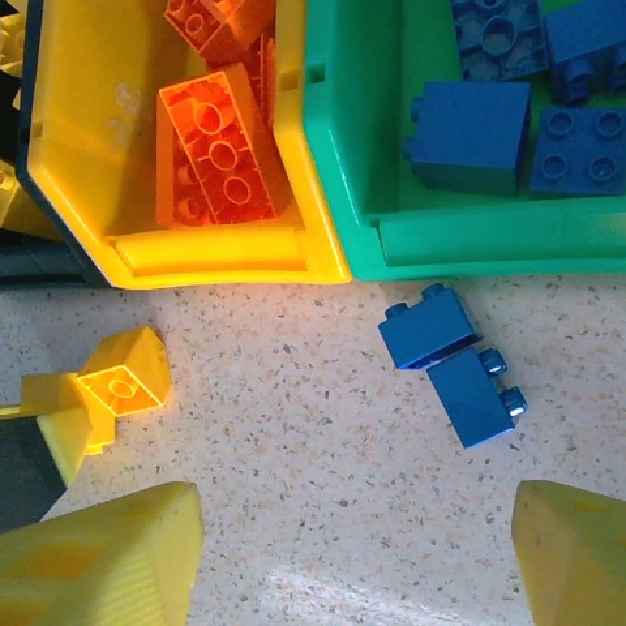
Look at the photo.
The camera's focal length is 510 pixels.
Left or right: in which direction does the yellow container at column 107, row 55 need to move to be horizontally centred, with the camera kept still? Format: JSON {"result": "right"}
In which horizontal direction in the image should the gripper be moved to increase its clearance from the blue lego at column 467, row 146? Format: JSON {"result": "left"}
Could the fingertips reach the green container at column 374, row 52 by traveling at most 7cm in a straight line? Format: JSON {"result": false}
In the direction the gripper is pointing, would moving 30cm leave the fingertips short of the yellow container at column 107, row 55? Format: JSON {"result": false}
In this photo, which way must the blue lego at column 467, row 146 travel vertically to reach the green container at column 374, row 52: up or down? Format: JSON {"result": "up"}
